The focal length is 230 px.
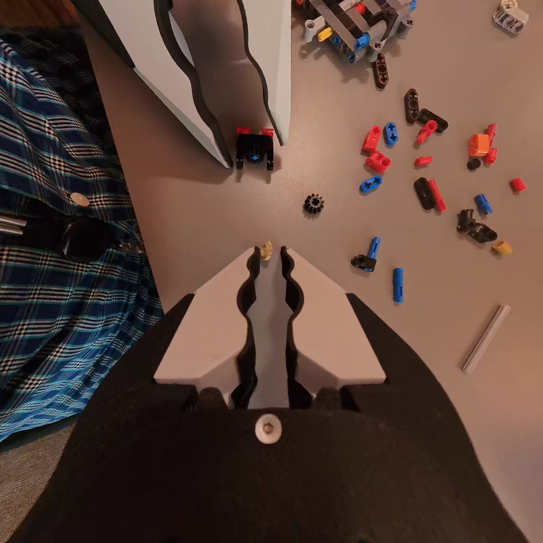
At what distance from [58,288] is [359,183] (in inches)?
8.25

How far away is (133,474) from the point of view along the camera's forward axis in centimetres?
4.3

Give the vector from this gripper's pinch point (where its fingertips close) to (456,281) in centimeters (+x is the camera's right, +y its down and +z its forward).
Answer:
(13.2, 2.2, 1.1)

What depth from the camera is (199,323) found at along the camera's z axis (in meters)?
0.080

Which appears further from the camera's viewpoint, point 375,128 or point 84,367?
point 84,367

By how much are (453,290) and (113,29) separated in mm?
240

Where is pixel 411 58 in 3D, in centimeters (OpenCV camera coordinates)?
(10.5, -16.0, 17.1)

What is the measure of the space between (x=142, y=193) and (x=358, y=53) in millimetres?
176

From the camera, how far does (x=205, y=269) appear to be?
154mm

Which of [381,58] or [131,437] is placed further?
[381,58]

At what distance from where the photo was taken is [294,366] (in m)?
0.073

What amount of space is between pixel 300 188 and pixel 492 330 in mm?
167

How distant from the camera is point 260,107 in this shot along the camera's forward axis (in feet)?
0.533

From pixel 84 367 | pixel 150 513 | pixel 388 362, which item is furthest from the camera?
pixel 84 367

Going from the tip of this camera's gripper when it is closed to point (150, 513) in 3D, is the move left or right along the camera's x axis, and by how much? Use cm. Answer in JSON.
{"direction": "left", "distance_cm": 2.1}

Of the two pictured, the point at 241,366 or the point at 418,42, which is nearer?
the point at 241,366

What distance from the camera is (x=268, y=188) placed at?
16.0 cm

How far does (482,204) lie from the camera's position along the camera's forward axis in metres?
0.162

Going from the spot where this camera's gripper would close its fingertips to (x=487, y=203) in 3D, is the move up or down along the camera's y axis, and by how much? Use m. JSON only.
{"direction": "up", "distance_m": 0.033}

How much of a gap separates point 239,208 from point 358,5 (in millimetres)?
168

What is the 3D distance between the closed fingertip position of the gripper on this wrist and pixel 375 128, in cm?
11.1

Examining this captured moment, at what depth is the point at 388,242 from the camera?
0.162m

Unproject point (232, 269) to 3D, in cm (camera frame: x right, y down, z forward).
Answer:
(-1.9, -0.1, 10.9)

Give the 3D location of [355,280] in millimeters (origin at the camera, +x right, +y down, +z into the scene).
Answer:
(58, 6, 159)

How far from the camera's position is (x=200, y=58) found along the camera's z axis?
6.37 inches

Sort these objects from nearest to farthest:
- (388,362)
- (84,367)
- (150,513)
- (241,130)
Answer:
(150,513), (388,362), (241,130), (84,367)

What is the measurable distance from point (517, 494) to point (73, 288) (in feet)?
1.088
